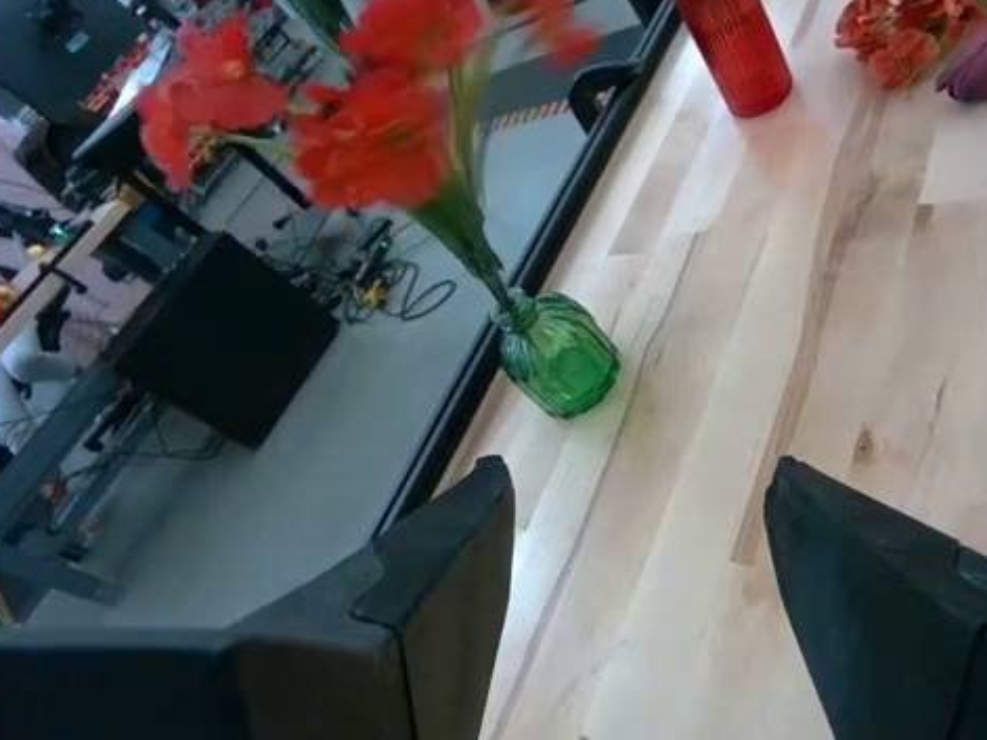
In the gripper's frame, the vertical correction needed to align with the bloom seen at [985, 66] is 3.4 inches up.
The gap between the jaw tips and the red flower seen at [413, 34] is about 7.9 inches.
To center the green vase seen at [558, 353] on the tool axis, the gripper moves 1.0 inches left and 3.0 inches down.
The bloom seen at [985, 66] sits 14.9 inches from the camera.
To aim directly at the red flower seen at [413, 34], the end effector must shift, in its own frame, up.
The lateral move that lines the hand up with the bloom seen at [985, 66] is 8.6 inches right.
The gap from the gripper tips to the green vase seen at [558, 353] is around 12.0 inches.
